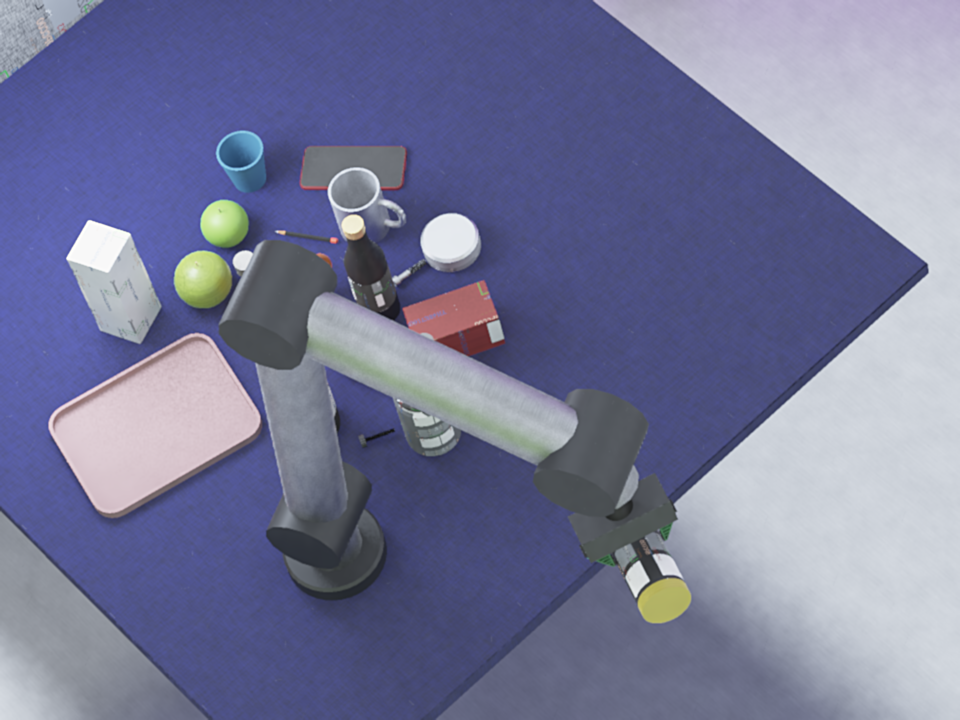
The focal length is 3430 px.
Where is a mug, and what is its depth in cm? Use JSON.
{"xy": [363, 202], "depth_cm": 510.4}
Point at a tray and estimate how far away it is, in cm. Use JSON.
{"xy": [155, 425], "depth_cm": 496.7}
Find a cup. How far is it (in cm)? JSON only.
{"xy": [243, 160], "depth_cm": 516.3}
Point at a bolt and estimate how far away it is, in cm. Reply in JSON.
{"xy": [408, 273], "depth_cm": 502.6}
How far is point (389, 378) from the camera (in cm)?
417.7
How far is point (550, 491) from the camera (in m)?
4.24
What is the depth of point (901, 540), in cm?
571.4
